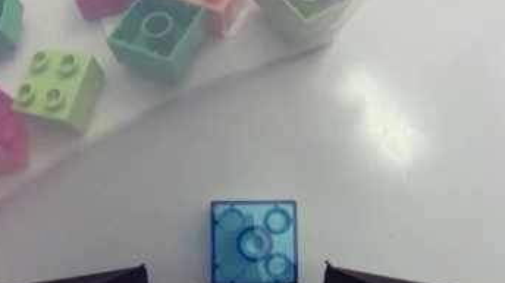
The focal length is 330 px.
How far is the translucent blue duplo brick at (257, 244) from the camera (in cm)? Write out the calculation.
Actual size ≈ 3.1 cm
Edges: (210, 244), (297, 244)
Size in pixels = 297 - 210 = 87 px
Depth = focal length × actual size / size in pixels = 330 × 3.1 / 87 = 11.8 cm
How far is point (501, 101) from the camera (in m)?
0.152
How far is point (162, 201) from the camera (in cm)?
13.6
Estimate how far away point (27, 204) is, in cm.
13.4
